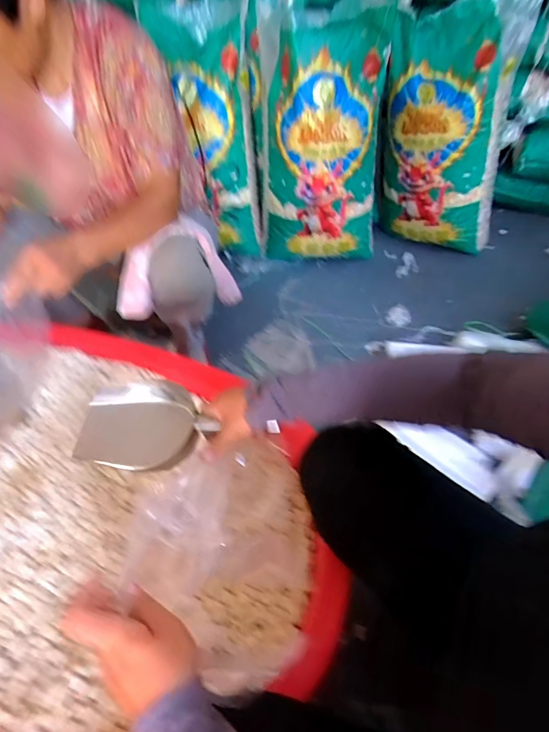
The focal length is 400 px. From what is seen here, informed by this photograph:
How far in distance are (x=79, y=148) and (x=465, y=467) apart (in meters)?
0.975

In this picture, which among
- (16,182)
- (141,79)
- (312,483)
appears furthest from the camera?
(16,182)

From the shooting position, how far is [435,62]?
49.47 inches

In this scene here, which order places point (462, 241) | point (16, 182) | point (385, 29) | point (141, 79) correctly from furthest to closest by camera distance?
point (462, 241) > point (385, 29) > point (16, 182) > point (141, 79)

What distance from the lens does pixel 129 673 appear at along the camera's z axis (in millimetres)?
314

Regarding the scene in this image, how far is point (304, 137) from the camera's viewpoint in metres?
0.998

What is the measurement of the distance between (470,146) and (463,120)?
0.237ft

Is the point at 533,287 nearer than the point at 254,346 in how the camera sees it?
No

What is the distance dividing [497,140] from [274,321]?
77.7 centimetres

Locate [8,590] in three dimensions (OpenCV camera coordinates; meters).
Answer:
(-0.385, 0.325, 0.583)

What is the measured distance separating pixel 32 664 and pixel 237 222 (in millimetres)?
1073

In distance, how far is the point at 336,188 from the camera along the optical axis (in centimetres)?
110.6

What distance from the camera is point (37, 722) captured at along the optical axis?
0.471m

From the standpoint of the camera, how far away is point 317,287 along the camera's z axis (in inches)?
47.98

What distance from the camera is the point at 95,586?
351mm

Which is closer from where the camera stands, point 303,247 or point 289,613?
point 289,613

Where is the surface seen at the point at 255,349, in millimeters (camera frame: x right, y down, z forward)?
(-51, -43, 1080)

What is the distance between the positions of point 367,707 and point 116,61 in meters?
1.083

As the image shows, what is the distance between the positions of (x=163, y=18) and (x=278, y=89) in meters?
0.360

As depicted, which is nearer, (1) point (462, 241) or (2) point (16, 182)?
(2) point (16, 182)

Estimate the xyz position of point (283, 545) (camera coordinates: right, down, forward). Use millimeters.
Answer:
(14, 277, 625)

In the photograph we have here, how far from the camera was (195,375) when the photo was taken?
783mm

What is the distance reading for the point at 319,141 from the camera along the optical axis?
3.286 ft
